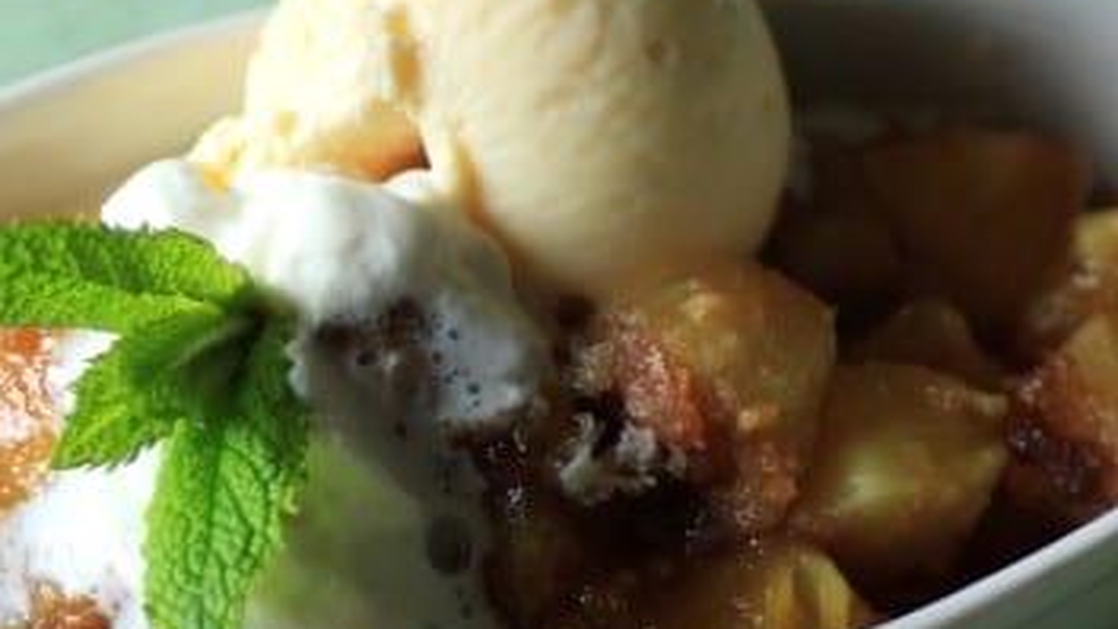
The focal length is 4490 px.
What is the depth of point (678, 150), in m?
0.435
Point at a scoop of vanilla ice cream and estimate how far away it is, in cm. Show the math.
Location: (525, 71)
Endpoints: (277, 7), (786, 141)
Size in the image = √((786 - 277)² + (141 - 7)²) = 526 px
True size ≈ 5.1 cm
Distance from the camera = focal length × true size / size in the image = 4490 × 5.1 / 526 = 43.5 cm
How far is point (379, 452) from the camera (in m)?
0.420
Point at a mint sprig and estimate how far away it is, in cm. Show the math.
Location: (154, 395)
Endpoints: (42, 220), (262, 567)
Size in the image = √((262 - 42)² + (567 - 220)²) = 411 px
True size ≈ 3.7 cm
Distance from the camera = focal length × true size / size in the image = 4490 × 3.7 / 411 = 40.4 cm
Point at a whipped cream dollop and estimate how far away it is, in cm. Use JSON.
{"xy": [363, 439], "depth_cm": 41.9}
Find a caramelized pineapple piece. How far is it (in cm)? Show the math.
Location: (728, 382)
Endpoints: (700, 271), (770, 528)
Size in the image = √((770 - 700)² + (528 - 271)²) = 266 px
True size ≈ 2.5 cm
Distance from the camera = focal length × true size / size in the image = 4490 × 2.5 / 266 = 42.2 cm
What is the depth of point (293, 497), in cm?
40.8
